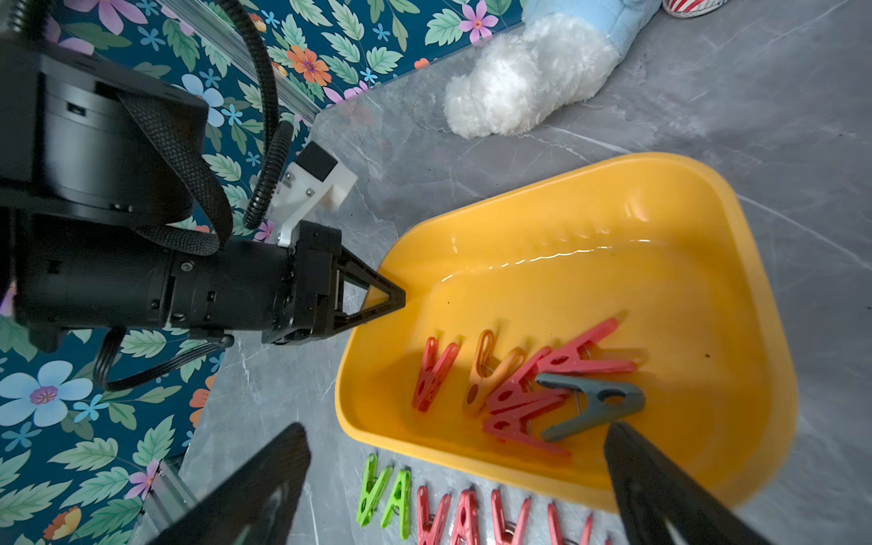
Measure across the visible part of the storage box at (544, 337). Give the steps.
Actual size ≈ 26.2 cm
Opposite edges: (345, 349), (782, 324)
Apparent size = √((782 - 345)² + (349 - 324)²) = 438 px
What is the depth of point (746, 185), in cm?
23.0
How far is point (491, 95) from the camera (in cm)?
23.7
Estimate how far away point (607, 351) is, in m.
0.223
